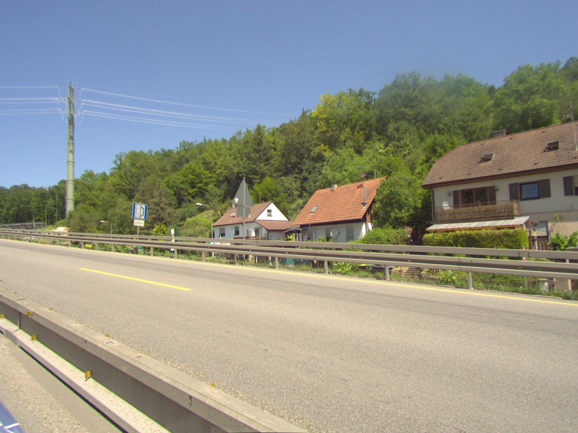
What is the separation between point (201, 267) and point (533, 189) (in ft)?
92.8

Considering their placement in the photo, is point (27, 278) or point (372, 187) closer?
point (27, 278)

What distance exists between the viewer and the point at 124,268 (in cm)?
1168

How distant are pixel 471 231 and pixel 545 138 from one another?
837 cm

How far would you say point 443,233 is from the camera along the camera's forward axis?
29.5 m

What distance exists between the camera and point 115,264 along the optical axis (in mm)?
13023

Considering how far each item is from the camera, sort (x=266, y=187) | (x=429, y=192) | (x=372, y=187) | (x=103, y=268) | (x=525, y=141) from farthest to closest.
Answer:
(x=266, y=187), (x=372, y=187), (x=429, y=192), (x=525, y=141), (x=103, y=268)

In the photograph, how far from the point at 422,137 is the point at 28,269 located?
7109cm

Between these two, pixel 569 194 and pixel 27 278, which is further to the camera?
pixel 569 194

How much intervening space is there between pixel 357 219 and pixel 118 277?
2866cm

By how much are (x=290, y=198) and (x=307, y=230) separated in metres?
36.6

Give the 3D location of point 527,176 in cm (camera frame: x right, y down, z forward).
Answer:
(1634, -269, 2574)

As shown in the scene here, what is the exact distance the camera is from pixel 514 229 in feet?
74.9

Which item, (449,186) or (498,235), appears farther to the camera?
(449,186)

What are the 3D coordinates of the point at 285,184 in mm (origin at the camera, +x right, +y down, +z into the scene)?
(-658, -5656, 66691)

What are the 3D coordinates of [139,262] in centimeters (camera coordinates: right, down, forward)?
(-575, 173, 1358)

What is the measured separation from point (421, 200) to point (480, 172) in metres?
7.77

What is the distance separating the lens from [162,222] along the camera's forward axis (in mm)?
55873

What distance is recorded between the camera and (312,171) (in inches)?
3008

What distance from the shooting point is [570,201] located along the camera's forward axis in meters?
24.2

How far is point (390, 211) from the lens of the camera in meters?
33.5

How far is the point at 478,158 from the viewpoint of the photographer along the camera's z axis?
29.8m

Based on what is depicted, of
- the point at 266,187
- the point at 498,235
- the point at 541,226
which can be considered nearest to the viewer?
the point at 498,235
